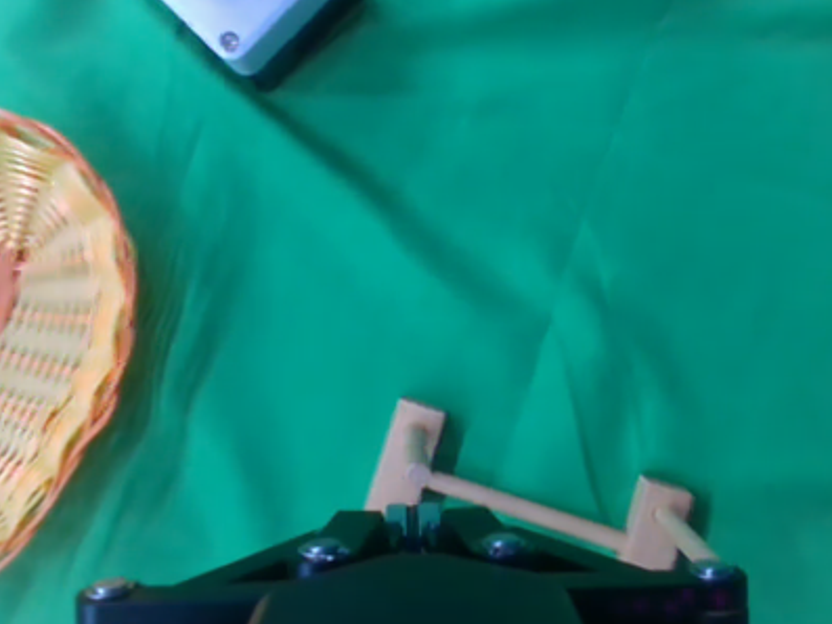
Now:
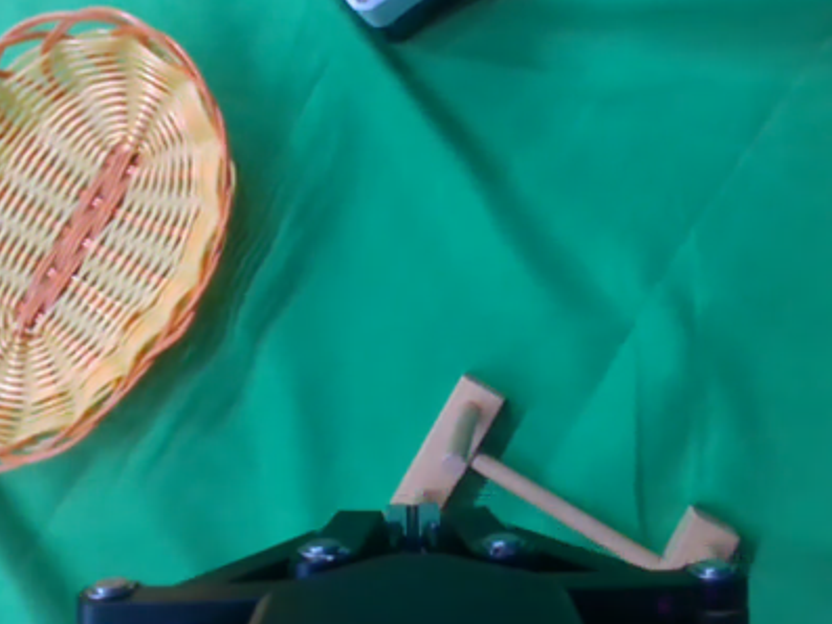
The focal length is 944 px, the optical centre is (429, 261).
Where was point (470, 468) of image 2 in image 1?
[426, 487]
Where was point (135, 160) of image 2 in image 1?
[22, 255]
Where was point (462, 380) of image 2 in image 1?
[400, 403]
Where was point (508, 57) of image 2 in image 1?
[379, 85]
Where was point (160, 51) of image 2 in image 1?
[30, 138]
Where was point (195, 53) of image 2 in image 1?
[68, 133]
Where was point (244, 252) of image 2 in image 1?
[154, 325]
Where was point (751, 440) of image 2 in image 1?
[681, 399]
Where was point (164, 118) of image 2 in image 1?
[46, 207]
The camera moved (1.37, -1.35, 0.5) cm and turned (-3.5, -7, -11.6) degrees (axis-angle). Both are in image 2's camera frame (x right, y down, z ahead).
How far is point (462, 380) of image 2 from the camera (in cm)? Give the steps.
Same point in image 1: (400, 403)
Lens distortion: small
Corrected for the turn = (400, 403) rotated by (3.5, 7, 11.6) degrees = (493, 348)
Disparity in y = 348 - 380 = -32 px
Pixels from centre = 348 - 261 = 87 px
Depth = (focal length * move down - pixels from centre * move ahead) / disparity = (944 * (-1.35) - 87 * 0.5) / (-32) = (-1274.4 - 43.5) / (-32) = -1317.9 / (-32) = 41.2 cm
